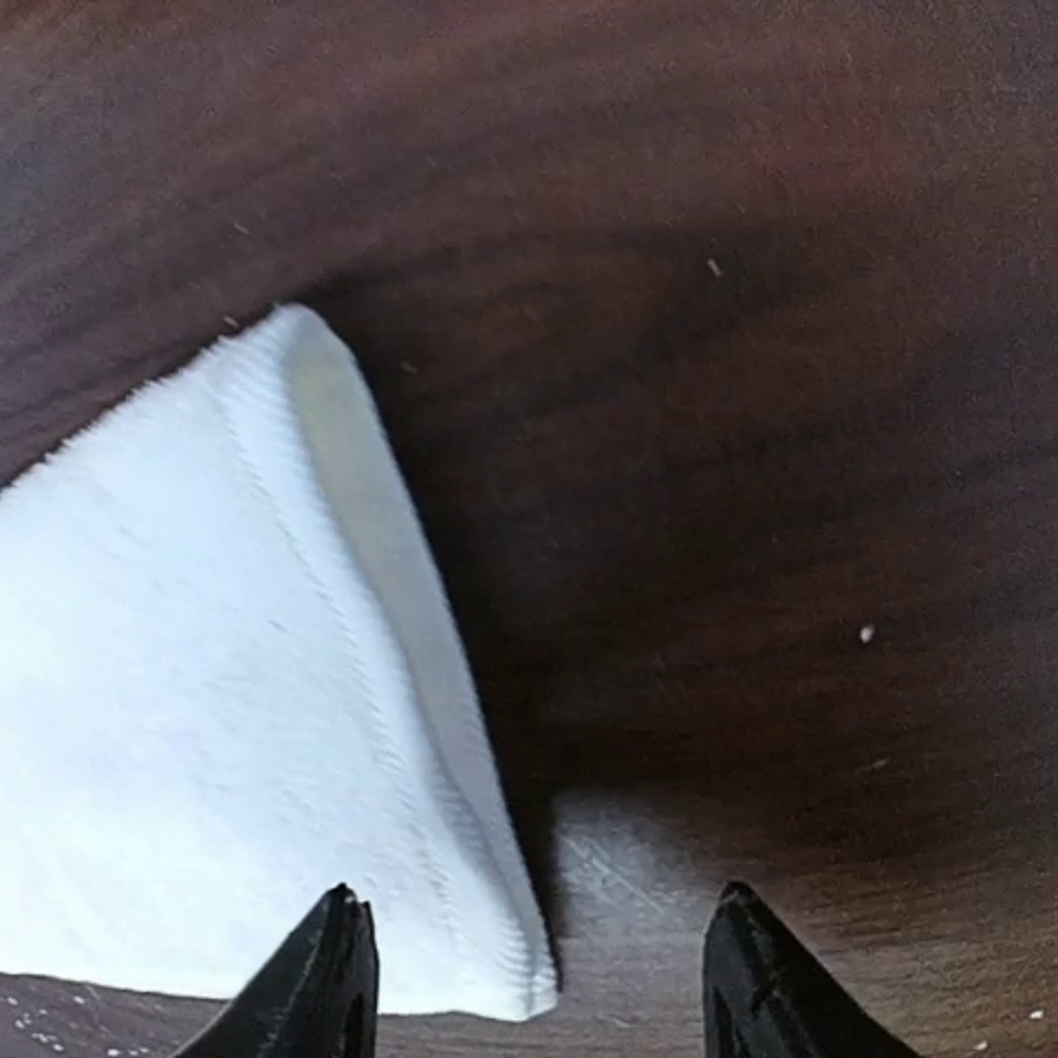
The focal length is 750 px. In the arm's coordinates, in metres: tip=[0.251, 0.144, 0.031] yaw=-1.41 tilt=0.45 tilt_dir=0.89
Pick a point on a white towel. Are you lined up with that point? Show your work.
White towel: pixel (164, 704)
Where the gripper would land: (578, 848)
Gap right in the image ~ -0.075 m
Gap up in the image ~ 0.019 m
Image right, in the arm's axes = (cos(yaw), sin(yaw)) = (cos(-1.41), sin(-1.41)) = (0.160, -0.987)
Image up, in the arm's axes = (-sin(yaw), cos(yaw)) = (0.987, 0.160)
Move = gap right * image right + gap up * image up = -0.075 * (0.160, -0.987) + 0.019 * (0.987, 0.160) = (0.007, 0.077) m
Target = tip + move = (0.251, 0.144) + (0.007, 0.077) = (0.258, 0.221) m
Length of the move = sqrt(0.007**2 + 0.077**2) = 0.077 m
Lined up (within 0.02 m)? 0.077 >= 0.02, so no
